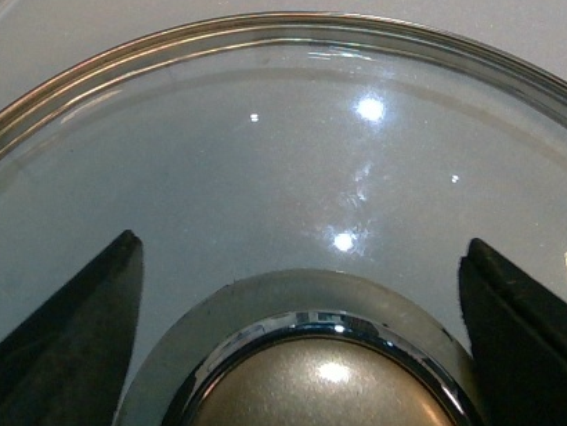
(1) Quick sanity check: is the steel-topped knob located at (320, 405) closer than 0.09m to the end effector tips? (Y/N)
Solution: Y
